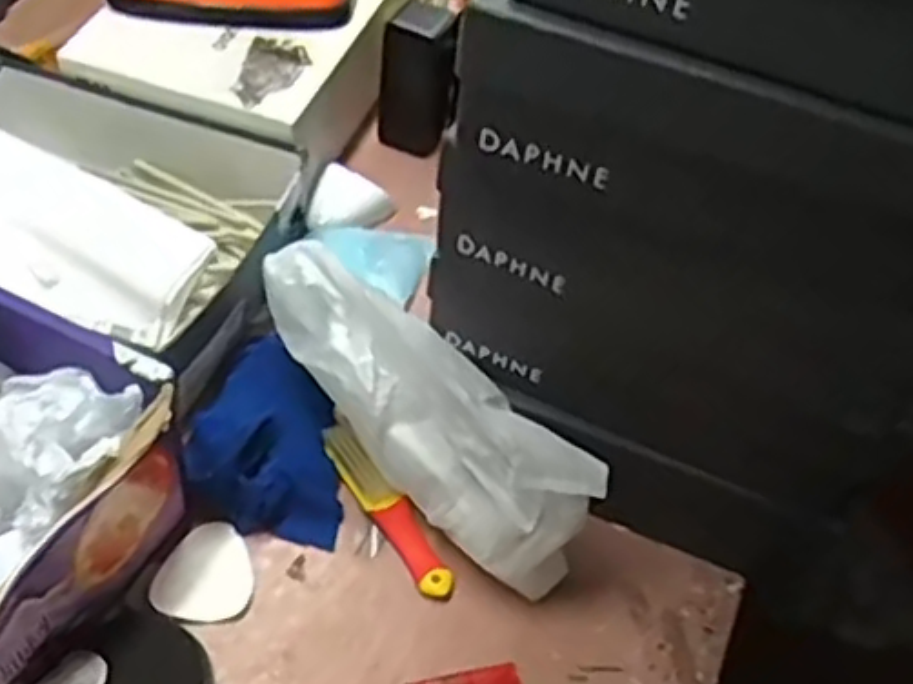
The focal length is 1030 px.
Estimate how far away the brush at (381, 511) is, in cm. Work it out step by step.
Edges: (330, 427), (451, 597)
True size parallel to the image plane ≈ 15.3 cm
Apparent size = √((451 - 330)² + (597 - 427)²) = 209 px
Depth = focal length · true size / apparent size = 1030 · 15.3 / 209 = 75.4 cm
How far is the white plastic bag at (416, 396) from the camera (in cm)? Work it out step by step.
Edges: (264, 262), (586, 521)
True size parallel to the image plane ≈ 28.5 cm
Apparent size = √((586 - 264)² + (521 - 262)²) = 413 px
Depth = focal length · true size / apparent size = 1030 · 28.5 / 413 = 71.1 cm
